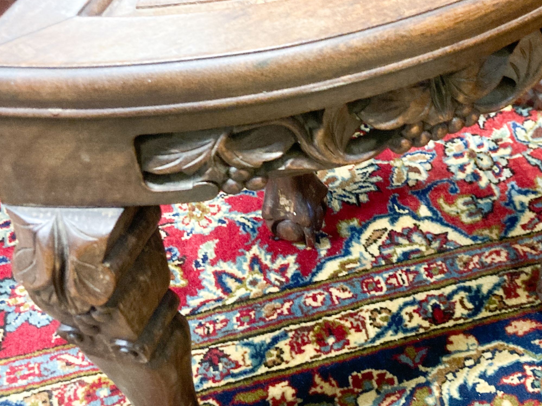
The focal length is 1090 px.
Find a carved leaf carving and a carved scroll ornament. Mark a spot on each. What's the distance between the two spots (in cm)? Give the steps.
Carved leaf carving: pixel (65, 255), depth ~ 63.6 cm
Carved scroll ornament: pixel (381, 110), depth ~ 65.5 cm
Difference across the image ~ 20.3 cm
Depth difference = 65.5 - 63.6 = 1.9 cm
Distance = sqrt(difference across the image**2 + depth difference**2) = sqrt(20.3**2 + 1.9**2) = 20.4 cm
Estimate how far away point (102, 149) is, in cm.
61.5
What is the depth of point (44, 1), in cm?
63.2
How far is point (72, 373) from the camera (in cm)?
96.4
